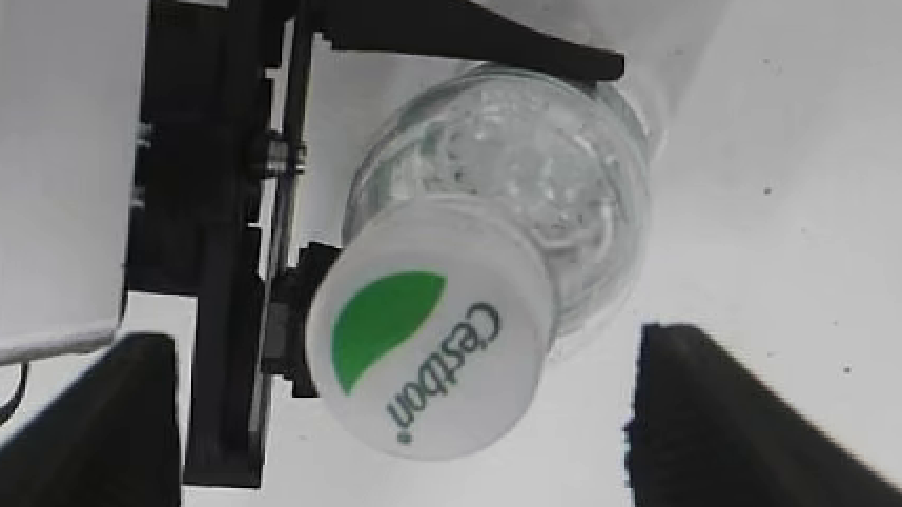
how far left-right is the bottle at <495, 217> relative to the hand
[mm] 12 right
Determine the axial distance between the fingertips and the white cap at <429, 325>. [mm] 11
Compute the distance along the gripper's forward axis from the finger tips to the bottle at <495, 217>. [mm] 25
